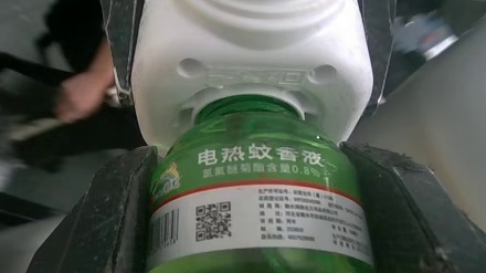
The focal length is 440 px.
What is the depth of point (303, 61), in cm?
8.3
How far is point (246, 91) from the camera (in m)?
0.090
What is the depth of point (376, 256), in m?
0.071
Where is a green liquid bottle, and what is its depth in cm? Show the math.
Pixel: (256, 219)
Edge pixels: (151, 210), (362, 210)
Apparent span = 362 − 151 = 211 px
Physical span ≈ 3.4 cm
Distance = focal length × physical span / apparent span = 440 × 3.4 / 211 = 7.1 cm
